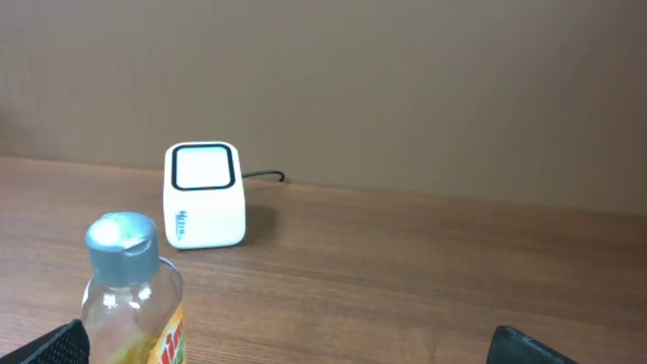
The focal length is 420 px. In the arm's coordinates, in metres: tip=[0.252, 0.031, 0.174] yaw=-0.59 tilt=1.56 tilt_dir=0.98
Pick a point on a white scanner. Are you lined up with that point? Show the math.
White scanner: at (206, 207)
Where the gripper would land if it went straight down: below the image
Gap right in the image ≈ -0.087 m
Gap up in the image ≈ 0.332 m
Image right, in the arm's axes = (cos(yaw), sin(yaw)) = (cos(-0.59), sin(-0.59)) = (0.831, -0.556)
Image up, in the arm's axes = (-sin(yaw), cos(yaw)) = (0.556, 0.831)
Move = gap right × image right + gap up × image up = -0.087 × (0.831, -0.556) + 0.332 × (0.556, 0.831) = (0.112, 0.324) m
New position = tip + move = (0.252, 0.031) + (0.112, 0.324) = (0.364, 0.355) m
Length of the move = √(0.112² + 0.324²) = 0.343 m
Lined up (within 0.02 m)? 0.343 ≥ 0.02, so no
